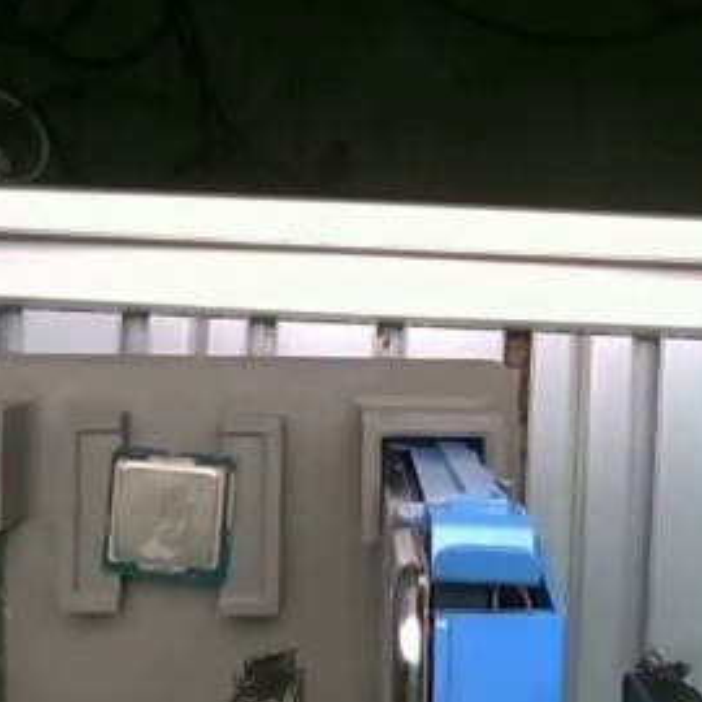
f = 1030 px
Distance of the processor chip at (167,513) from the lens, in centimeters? The depth is 29.9 cm.
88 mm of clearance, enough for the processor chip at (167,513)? yep
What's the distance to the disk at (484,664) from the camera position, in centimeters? Looks like 16.0 cm.
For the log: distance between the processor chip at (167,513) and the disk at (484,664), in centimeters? Somewhere around 15.8 cm.
